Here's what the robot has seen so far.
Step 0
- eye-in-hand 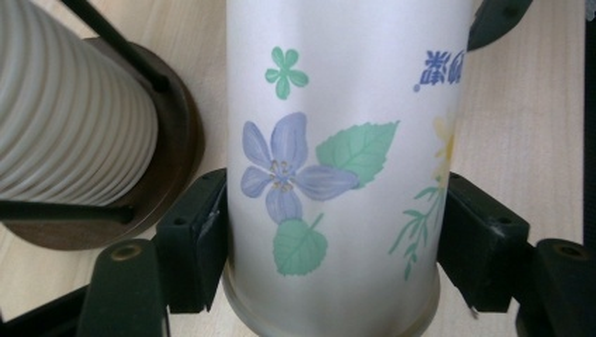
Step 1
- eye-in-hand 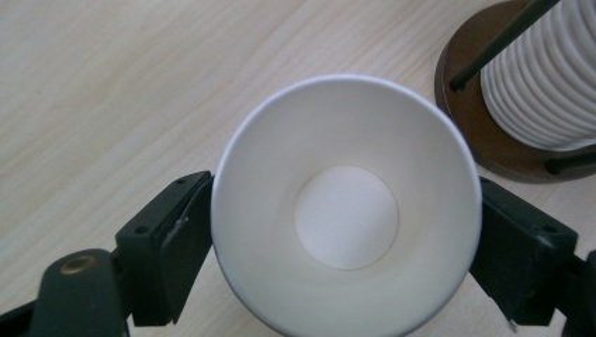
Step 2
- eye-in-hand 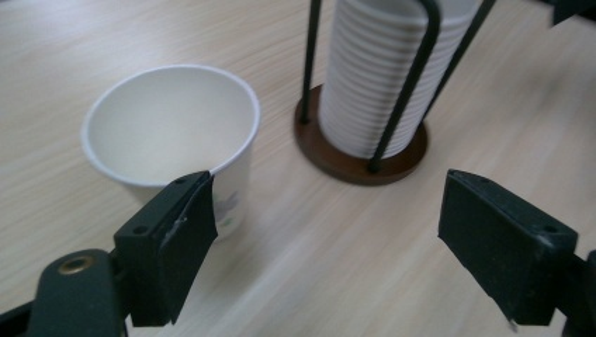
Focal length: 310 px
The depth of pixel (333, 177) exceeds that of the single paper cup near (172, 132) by 4.5 cm.
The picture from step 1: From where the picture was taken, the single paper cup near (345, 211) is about 11.5 cm away.
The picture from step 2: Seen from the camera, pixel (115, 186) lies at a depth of 19.9 cm.
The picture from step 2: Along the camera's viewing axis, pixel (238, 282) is 17.0 cm out.
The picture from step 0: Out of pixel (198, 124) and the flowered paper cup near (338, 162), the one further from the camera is pixel (198, 124).
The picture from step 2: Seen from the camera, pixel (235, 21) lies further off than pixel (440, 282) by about 15.2 cm.
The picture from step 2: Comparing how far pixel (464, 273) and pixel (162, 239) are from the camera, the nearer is pixel (162, 239).
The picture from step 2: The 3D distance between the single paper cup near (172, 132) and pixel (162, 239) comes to 12.1 cm.
